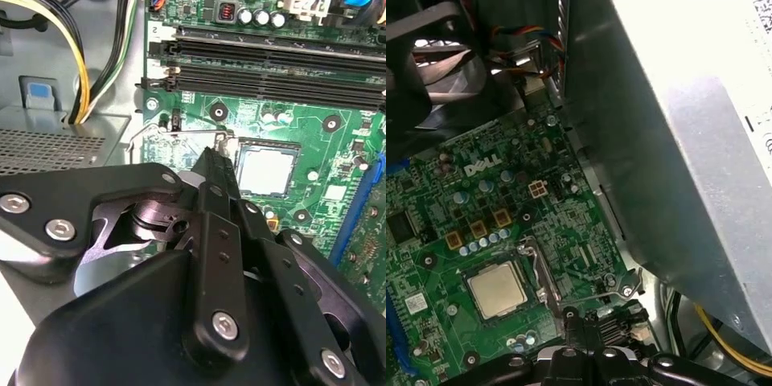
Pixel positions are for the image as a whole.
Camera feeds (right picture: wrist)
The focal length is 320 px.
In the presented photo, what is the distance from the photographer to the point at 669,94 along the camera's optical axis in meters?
0.088

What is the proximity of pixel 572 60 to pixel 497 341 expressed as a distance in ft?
0.615

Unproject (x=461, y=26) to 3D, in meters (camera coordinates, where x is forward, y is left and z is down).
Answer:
(0.089, 0.034, -0.048)

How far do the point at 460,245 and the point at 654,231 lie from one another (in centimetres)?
13.3

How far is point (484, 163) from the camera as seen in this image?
0.223 meters

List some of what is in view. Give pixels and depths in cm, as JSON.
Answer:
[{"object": "cpu", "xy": [497, 290], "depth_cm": 21.4}, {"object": "motherboard", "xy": [426, 241], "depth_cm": 21.4}]

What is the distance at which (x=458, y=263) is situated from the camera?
0.218 meters

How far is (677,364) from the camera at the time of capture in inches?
3.90

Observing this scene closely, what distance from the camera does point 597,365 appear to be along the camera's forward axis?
0.099 meters

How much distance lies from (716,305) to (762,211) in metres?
0.041

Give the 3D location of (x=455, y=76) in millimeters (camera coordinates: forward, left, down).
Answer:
(170, 67, -63)

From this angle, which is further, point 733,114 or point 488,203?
point 488,203

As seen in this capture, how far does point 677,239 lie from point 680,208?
2.0cm

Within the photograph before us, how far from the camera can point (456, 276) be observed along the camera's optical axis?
218 millimetres

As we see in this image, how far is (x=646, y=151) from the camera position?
0.372 feet

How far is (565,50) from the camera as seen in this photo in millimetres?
157

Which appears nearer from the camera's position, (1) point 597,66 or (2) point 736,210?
(2) point 736,210

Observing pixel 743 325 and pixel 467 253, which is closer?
pixel 743 325
